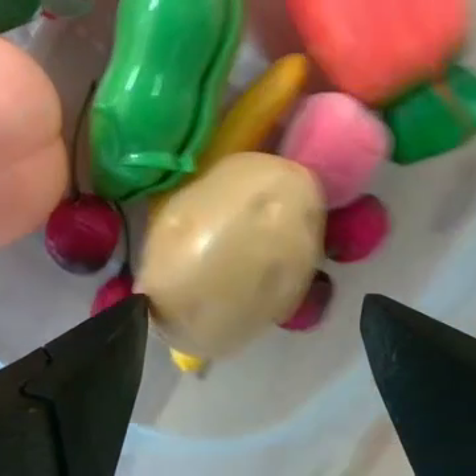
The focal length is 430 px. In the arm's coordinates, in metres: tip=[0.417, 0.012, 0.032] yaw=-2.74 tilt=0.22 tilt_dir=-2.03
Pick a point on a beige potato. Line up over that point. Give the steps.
Beige potato: pixel (232, 253)
Where the gripper would land: (265, 316)
Error right in the image ≈ -0.010 m
Error up in the image ≈ 0.018 m
Image right, in the arm's axes = (cos(yaw), sin(yaw)) = (cos(-2.74), sin(-2.74)) = (-0.920, -0.391)
Image up, in the arm's axes = (-sin(yaw), cos(yaw)) = (0.391, -0.920)
Move = error right · image right + error up · image up = -0.010 · (-0.920, -0.391) + 0.018 · (0.391, -0.920) = (0.016, -0.013) m
New position = tip + move = (0.417, 0.012) + (0.016, -0.013) = (0.433, -0.001) m
Length of the move = √(0.016² + (-0.013)²) = 0.021 m
Lined up to begin with (within 0.02 m)? 0.021 ≥ 0.02, so no
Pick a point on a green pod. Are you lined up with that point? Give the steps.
Green pod: pixel (176, 41)
Where the gripper would land: (265, 316)
Error right in the image ≈ -0.021 m
Error up in the image ≈ 0.065 m
Image right, in the arm's axes = (cos(yaw), sin(yaw)) = (cos(-2.74), sin(-2.74)) = (-0.920, -0.391)
Image up, in the arm's axes = (-sin(yaw), cos(yaw)) = (0.391, -0.920)
Move = error right · image right + error up · image up = -0.021 · (-0.920, -0.391) + 0.065 · (0.391, -0.920) = (0.045, -0.052) m
New position = tip + move = (0.417, 0.012) + (0.045, -0.052) = (0.462, -0.040) m
Length of the move = √(0.045² + (-0.052)²) = 0.069 m
Lined up (within 0.02 m)? 0.069 ≥ 0.02, so no
